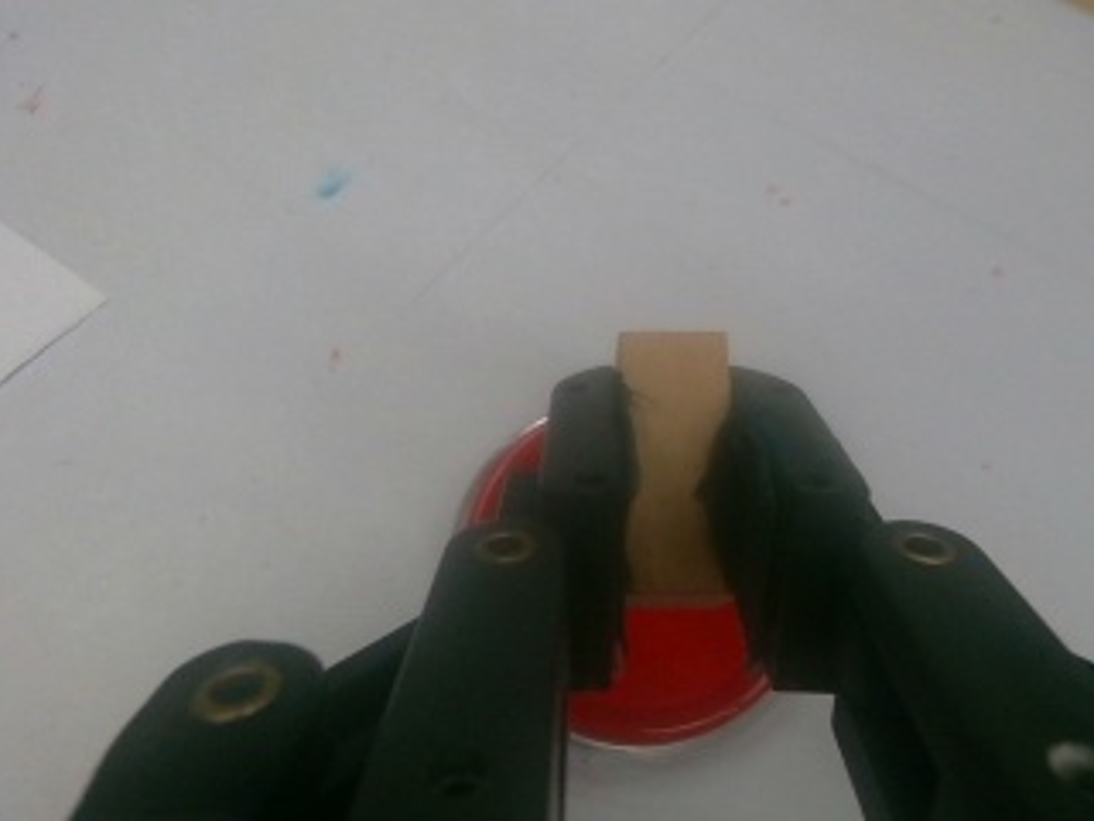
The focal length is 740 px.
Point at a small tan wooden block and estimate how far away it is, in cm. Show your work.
Pixel: (675, 364)
Opposite edges: (675, 333), (675, 600)
Span in pixels = 600 - 333 = 267 px
Actual span ~ 3.6 cm
Distance = focal length * actual span / span in pixels = 740 * 3.6 / 267 = 10.0 cm
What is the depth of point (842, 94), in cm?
26.8
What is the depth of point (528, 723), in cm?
5.4
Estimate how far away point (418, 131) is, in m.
0.23
